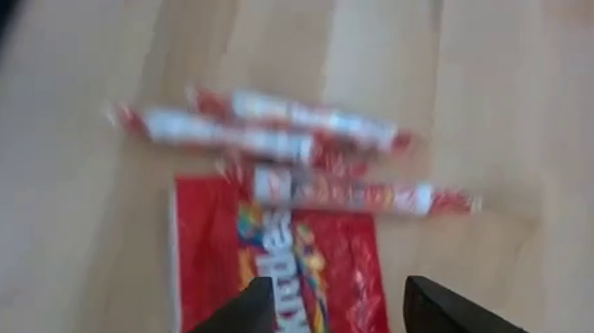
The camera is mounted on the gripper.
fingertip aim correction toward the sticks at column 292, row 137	left 17mm, then up 30mm
